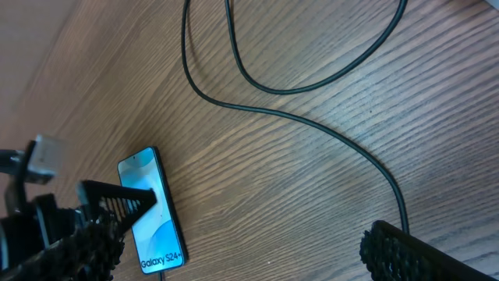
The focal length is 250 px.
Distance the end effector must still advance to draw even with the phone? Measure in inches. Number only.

6.5

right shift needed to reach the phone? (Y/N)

N

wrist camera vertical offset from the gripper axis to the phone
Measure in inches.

down: 7.3

